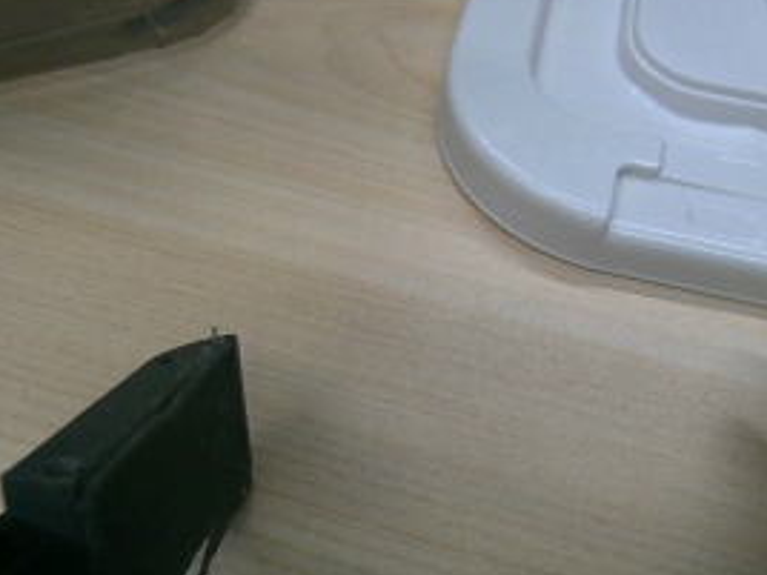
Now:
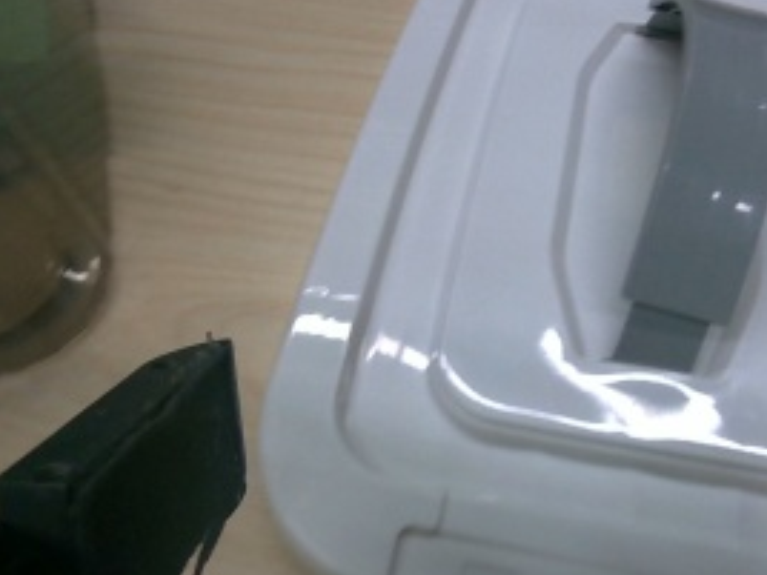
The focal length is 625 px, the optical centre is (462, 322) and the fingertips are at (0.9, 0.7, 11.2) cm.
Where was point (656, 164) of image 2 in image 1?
out of view
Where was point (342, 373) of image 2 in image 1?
[534, 30]
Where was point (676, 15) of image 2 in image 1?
out of view
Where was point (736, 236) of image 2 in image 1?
out of view
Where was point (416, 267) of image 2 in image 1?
out of view
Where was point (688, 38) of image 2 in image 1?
out of view
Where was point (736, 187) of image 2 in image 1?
out of view
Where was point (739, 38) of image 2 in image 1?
out of view
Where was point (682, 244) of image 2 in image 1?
out of view
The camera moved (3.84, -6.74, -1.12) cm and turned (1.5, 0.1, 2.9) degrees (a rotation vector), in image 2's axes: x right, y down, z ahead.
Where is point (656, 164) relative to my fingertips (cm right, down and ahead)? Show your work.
In image 1: out of view, so can't triangulate
Depth by eye ≈ 17.4 cm
Right of the camera = (x - centre x) × depth / focal length = (656 - 462) × 17.4 / 625 = 5.4 cm
Down from the camera = (y - centre y) × depth / focal length = (164 - 322) × 17.4 / 625 = -4.4 cm
From the fingertips = (right, down, depth) - fingertips = (5.4, -4.4, 17.4) - (0.9, 0.7, 11.2) = (4.5, -5.1, 6.2) cm
Between the fingers? no
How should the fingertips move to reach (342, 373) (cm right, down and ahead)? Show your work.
In image 1: (534, 30)
Lens distortion: small
Corrected for the turn = (534, 30) rotated by (-1.5, -0.1, -2.9) degrees = (518, 47)
Disparity in y = 47 - 373 = -326 px
Pixels from centre = 47 - 322 = -275 px
Depth = (focal length × move down - pixels from centre × move ahead) / disparity = (625 × (-6.74) - (-275) × (-1.12)) / (-326) = (-4212.5 - 308) / (-326) = -4520.5 / (-326) = 13.9 cm
Right of the camera = (x - centre x) × depth / focal length = (342 - 462) × 13.9 / 625 = -2.7 cm
Down from the camera = (y - centre y) × depth / focal length = (373 - 322) × 13.9 / 625 = 1.1 cm
From the fingertips = (right, down, depth) - fingertips = (-2.7, 1.1, 13.9) - (0.9, 0.7, 11.2) = (-3.6, 0.4, 2.7) cm
Between the fingers? no
